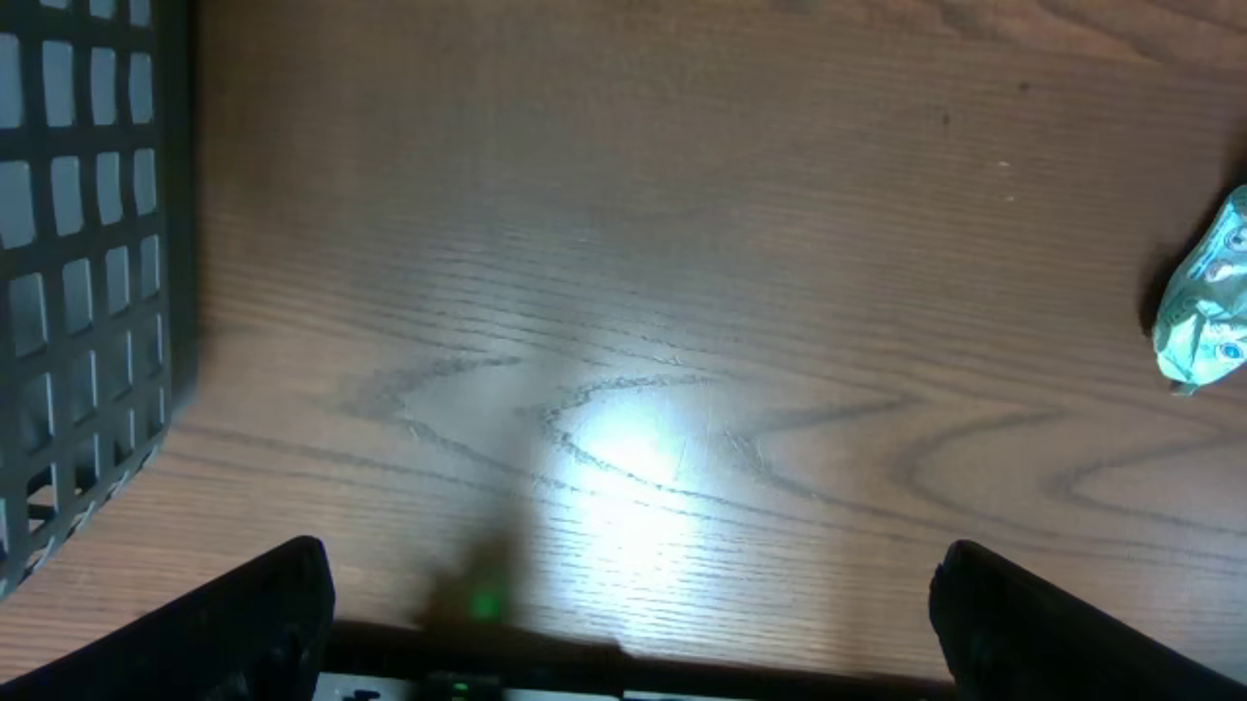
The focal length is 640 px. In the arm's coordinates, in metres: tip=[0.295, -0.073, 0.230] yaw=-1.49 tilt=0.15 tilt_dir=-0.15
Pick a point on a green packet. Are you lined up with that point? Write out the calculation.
Green packet: at (1201, 320)
Going straight down, the gripper lands at: (611, 272)
Error right in the picture: about 0.282 m
Error up in the picture: about -0.012 m
Picture right, in the arm's axes = (cos(yaw), sin(yaw)) = (cos(-1.49), sin(-1.49)) = (0.081, -0.997)
Picture up, in the arm's axes = (-sin(yaw), cos(yaw)) = (0.997, 0.081)
Move = error right * picture right + error up * picture up = 0.282 * (0.081, -0.997) + (-0.012) * (0.997, 0.081) = (0.011, -0.282) m
Goal = tip + move = (0.295, -0.073) + (0.011, -0.282) = (0.306, -0.355) m
Length of the move = sqrt(0.011^2 + (-0.282)^2) = 0.282 m
Lined up (within 0.02 m)? 0.282 >= 0.02, so no
